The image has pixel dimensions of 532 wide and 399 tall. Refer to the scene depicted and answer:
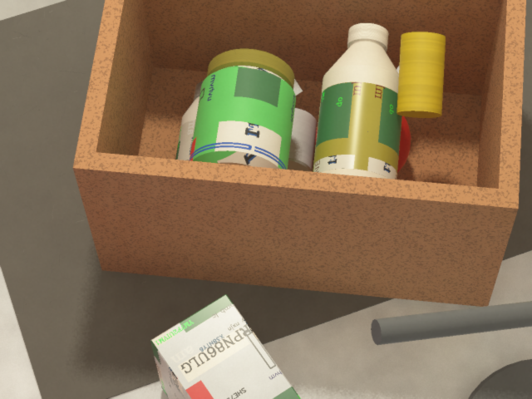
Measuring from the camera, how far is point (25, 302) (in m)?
1.13

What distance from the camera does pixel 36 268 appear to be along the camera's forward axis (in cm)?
114.6

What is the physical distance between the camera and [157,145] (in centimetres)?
119.0

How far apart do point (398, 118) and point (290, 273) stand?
146 mm

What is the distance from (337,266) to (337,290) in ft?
0.15

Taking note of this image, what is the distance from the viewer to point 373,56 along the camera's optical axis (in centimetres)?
107.3

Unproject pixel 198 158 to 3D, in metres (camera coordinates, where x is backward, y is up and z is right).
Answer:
(-1.039, 0.029, -0.048)

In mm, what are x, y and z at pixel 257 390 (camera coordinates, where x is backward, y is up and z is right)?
(-994, -129, -6)

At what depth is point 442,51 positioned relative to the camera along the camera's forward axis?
1.05 m

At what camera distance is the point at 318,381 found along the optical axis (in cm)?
110.2

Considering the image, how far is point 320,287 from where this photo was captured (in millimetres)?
1126

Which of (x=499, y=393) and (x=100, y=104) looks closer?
(x=100, y=104)

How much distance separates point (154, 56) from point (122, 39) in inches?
5.79

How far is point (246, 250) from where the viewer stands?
1081 millimetres

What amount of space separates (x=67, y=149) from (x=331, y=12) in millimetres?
245

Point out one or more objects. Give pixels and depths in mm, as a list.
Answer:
- bottle (360,110): 1049 mm
- cylinder (421,75): 1045 mm

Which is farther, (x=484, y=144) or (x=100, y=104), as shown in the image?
(x=484, y=144)

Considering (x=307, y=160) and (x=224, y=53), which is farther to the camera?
(x=307, y=160)
